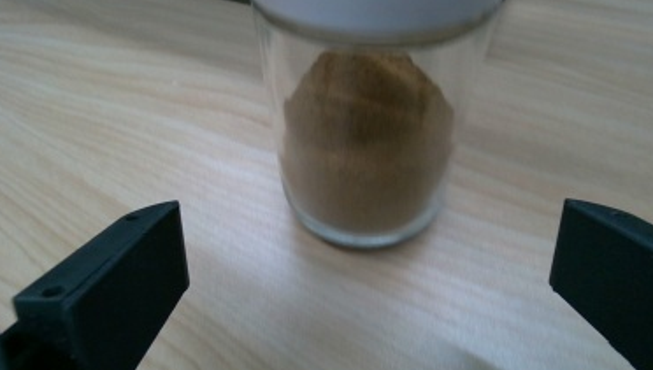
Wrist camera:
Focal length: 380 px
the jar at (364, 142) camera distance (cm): 6.5
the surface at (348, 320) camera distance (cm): 7.6
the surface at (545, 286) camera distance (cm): 7.9
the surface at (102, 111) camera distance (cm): 12.2
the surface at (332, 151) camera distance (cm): 6.6
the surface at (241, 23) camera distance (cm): 16.0
